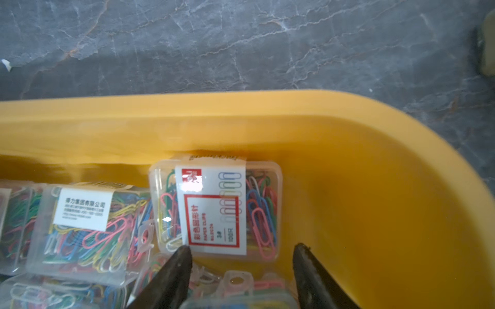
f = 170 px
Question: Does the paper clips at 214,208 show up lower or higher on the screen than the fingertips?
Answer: higher

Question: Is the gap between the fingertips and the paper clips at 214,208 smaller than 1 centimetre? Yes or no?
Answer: no

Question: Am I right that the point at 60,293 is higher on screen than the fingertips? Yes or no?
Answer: no

